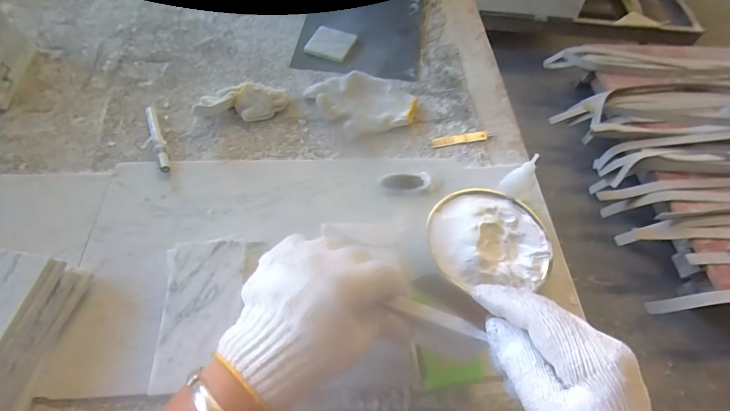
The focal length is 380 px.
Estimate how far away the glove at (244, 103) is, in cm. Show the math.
Endpoints: (202, 96), (286, 106)
Physical size ≈ 13.0 cm
Size in pixels = sqrt((286 - 202)^2 + (106 - 96)^2) = 85 px
Depth = focal length * physical size / size in pixels = 380 * 13.0 / 85 = 58.1 cm
